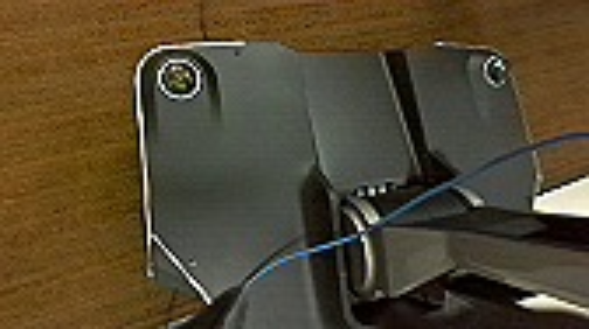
So how far is pixel [517, 271] from pixel [317, 82]? (Unit: cm)
37.6cm

Estimate, in the real 3D scene, the distance from pixel [85, 162] to pixel [33, 159]. (Unit: cm)
9.0cm

Pixel [517, 271] or pixel [317, 82], which one's closer?
pixel [517, 271]

Seen from the camera, which is farther off, pixel [240, 204] or pixel [33, 159]?
pixel [33, 159]

What's the depth of pixel [212, 106] in this frame? (Unit: cm)
42.0cm

How far is it from pixel [47, 236] over to pixel [212, 106]? (Unit: cm)
45.2cm

How far away does pixel [47, 236] sit from the point where this was shot? (Unit: cm)
59.8cm

